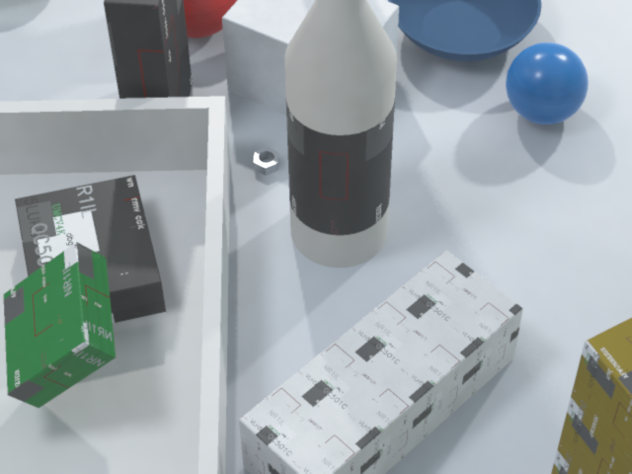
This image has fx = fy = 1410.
**Question:** Which one is less deep in the scene, point (289, 24) or the box at pixel (386, 377)?
**Answer:** The box at pixel (386, 377).

**Question:** Tell me how far it is between point (531, 4) and the box at pixel (386, 377).
**Answer:** ~427mm.

**Question:** Compute the depth of point (238, 351) in camera coordinates.
**Answer:** ~1031mm.

**Question:** Estimate the distance that separates point (96, 107) and point (238, 351).
**Answer:** ~220mm.

**Question:** What's the camera depth reading for point (588, 144)?
**Answer:** ~1154mm.

**Question:** Point (588, 144) to point (6, 401), how far?
**Answer:** ~506mm.

